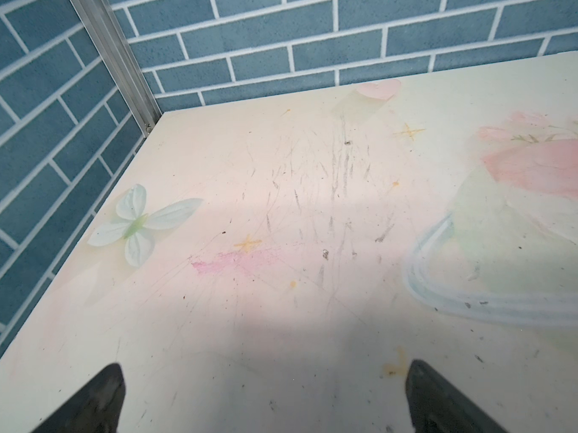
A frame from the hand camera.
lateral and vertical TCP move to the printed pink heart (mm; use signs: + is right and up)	154, 51
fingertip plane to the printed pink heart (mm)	316
